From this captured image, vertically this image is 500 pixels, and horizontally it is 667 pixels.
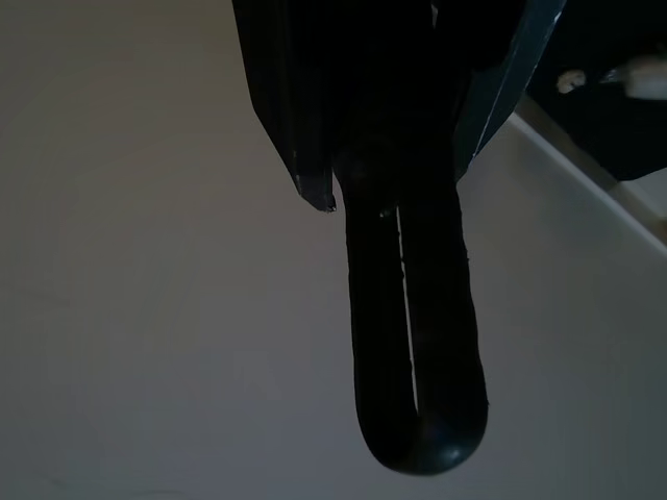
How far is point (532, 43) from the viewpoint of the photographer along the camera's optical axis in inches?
2.49

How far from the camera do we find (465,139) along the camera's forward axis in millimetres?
75

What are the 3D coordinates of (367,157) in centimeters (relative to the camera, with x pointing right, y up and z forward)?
(0.5, 1.3, 6.4)

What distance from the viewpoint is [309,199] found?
0.090 metres

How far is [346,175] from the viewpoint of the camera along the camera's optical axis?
68mm

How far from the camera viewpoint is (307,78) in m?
0.063

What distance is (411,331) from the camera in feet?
0.193

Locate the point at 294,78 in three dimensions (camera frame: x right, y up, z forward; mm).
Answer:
(-6, 25, 63)

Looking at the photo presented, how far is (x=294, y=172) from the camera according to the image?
81mm

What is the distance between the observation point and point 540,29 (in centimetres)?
6.2

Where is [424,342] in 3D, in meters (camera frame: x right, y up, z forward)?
(0.012, -0.013, 0.058)

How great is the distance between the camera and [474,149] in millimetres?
78
